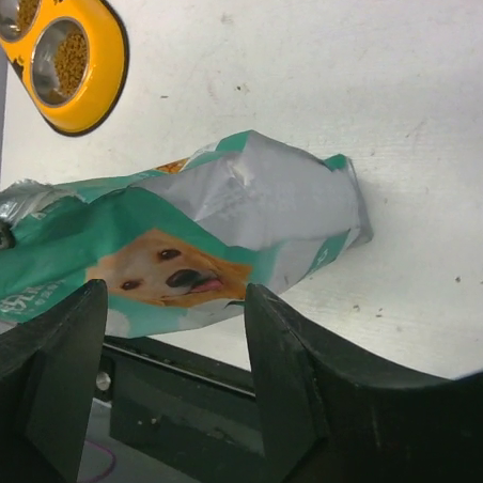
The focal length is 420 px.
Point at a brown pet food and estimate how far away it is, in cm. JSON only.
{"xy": [71, 59], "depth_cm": 67.4}
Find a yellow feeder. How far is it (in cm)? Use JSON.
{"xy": [61, 35], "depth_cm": 67.4}
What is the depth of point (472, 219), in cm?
39.0
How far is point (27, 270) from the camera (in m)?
0.243
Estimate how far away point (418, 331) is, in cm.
41.7
